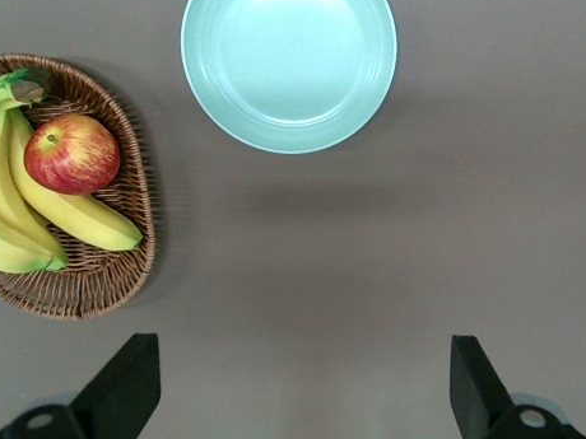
[request] Consider the pale mint-green plate seen at (289, 29). Is the apple to its right or its left in the image?
[reply] Left.
[request] To get to the apple, does the pale mint-green plate seen at (289, 29) need to travel up or down in the frame?
[reply] Down.
